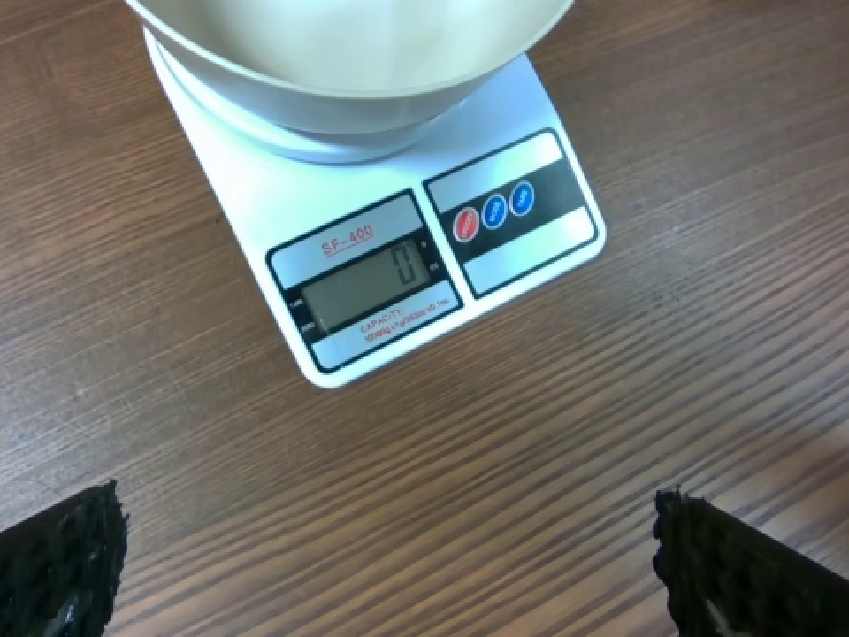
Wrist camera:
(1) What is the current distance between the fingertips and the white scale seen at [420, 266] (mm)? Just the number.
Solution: 159
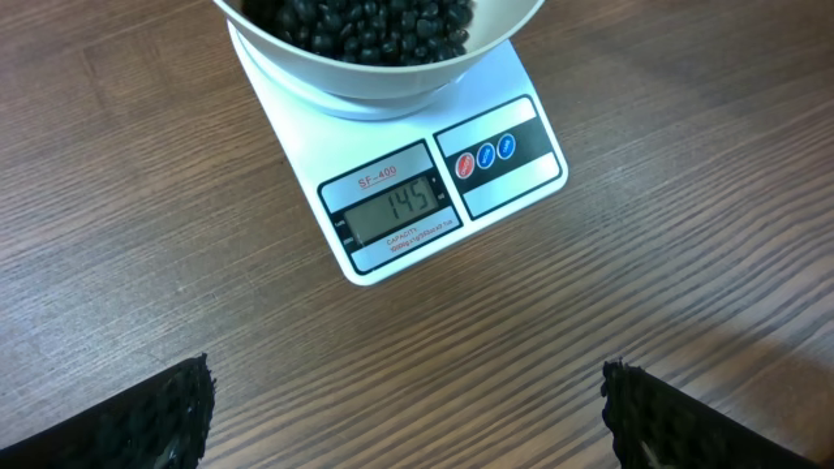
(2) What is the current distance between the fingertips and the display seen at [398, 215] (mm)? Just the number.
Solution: 153
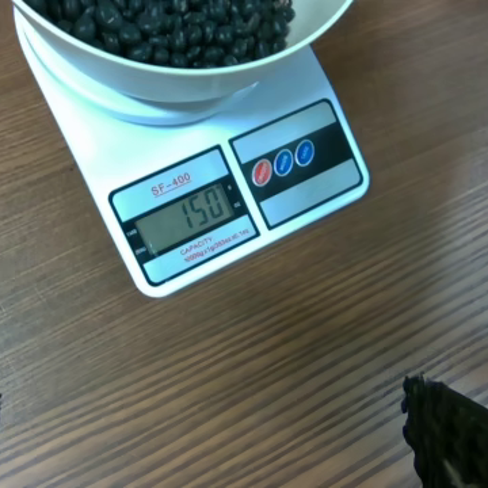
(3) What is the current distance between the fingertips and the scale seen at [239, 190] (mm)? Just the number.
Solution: 165
